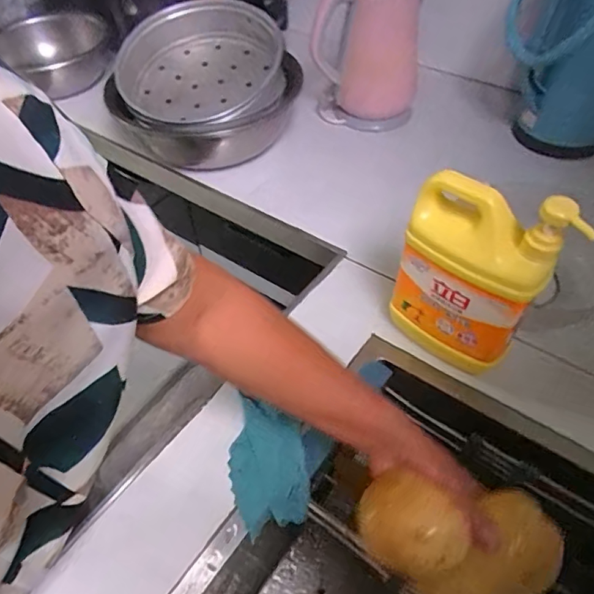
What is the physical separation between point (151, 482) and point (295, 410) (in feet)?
0.684

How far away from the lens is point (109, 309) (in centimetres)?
27.5

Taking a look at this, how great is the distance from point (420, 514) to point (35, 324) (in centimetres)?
29.0

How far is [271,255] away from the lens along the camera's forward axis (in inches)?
32.98

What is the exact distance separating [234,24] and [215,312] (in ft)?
2.292

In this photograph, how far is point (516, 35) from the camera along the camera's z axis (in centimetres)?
80.0

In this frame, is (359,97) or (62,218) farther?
(359,97)

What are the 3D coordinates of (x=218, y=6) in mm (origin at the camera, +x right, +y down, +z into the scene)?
(-139, -510, 870)

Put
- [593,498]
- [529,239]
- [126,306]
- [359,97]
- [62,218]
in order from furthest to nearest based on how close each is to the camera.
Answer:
1. [359,97]
2. [593,498]
3. [529,239]
4. [126,306]
5. [62,218]

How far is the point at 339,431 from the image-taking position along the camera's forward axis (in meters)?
0.421

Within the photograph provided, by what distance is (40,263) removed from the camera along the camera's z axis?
0.746 ft

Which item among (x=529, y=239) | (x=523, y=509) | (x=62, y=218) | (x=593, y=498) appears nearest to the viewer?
(x=62, y=218)

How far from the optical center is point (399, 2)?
0.783 metres

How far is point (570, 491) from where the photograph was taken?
1.685 ft

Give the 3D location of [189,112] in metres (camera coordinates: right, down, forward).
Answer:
(-0.194, -0.332, 0.880)

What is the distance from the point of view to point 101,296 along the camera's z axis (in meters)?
0.265

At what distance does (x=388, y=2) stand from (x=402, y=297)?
51.5 cm

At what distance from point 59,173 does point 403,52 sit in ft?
2.679

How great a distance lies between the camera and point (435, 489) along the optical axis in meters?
0.372

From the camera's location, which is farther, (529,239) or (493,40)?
(493,40)

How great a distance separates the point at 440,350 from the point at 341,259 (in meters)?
0.223

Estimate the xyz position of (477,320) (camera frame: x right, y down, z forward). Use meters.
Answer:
(0.193, 0.026, 0.516)

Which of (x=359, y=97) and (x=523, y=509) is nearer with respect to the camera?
(x=523, y=509)
